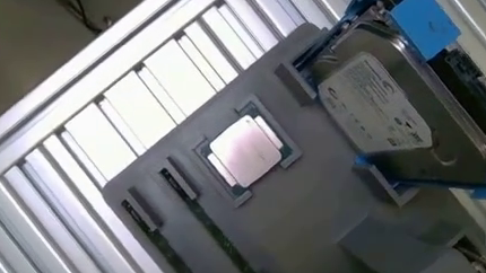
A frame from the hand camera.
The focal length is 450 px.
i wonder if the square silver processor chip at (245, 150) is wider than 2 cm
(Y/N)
Y
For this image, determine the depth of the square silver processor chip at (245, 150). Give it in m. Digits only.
0.322
